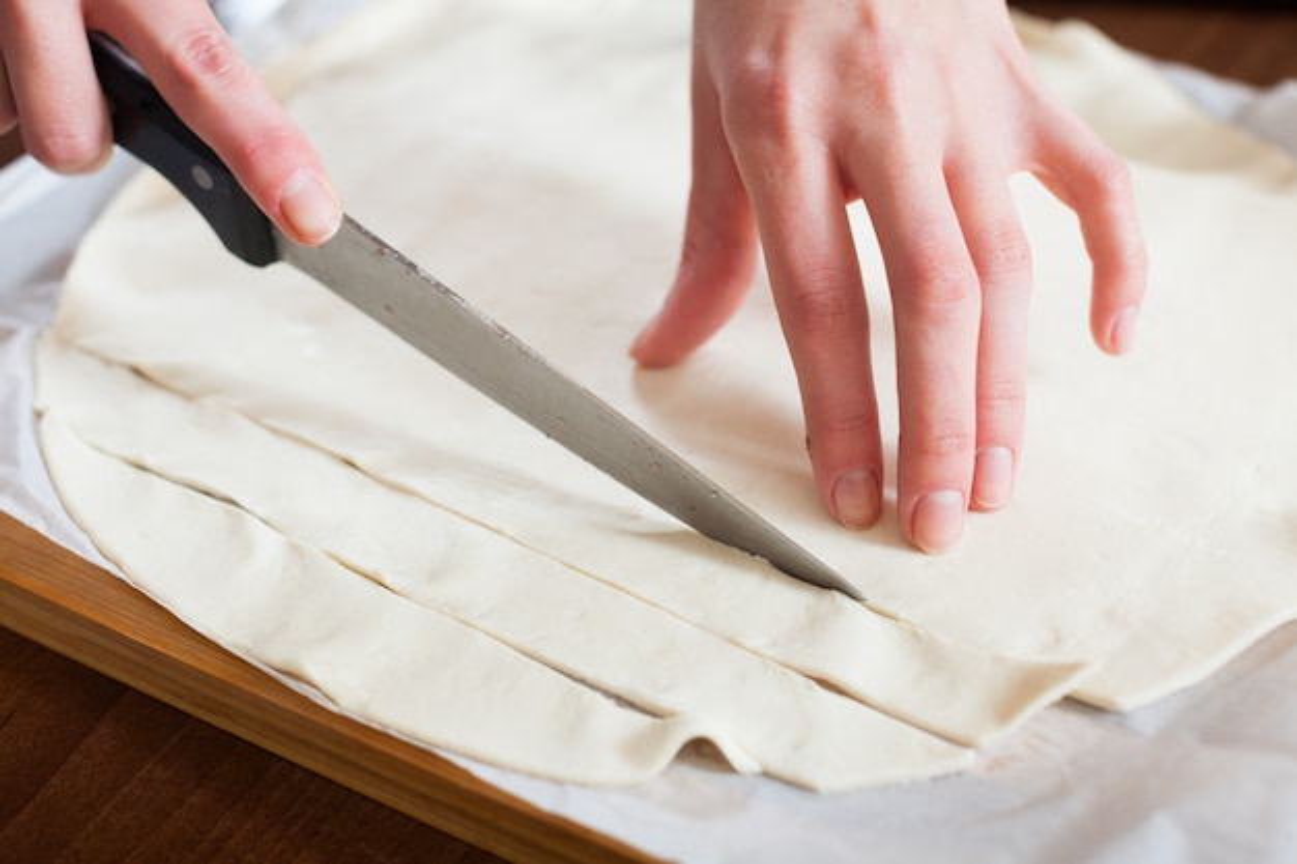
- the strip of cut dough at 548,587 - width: 1.1 inches.
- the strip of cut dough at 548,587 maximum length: 8.9 inches.
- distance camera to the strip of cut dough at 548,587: 19.6 inches.
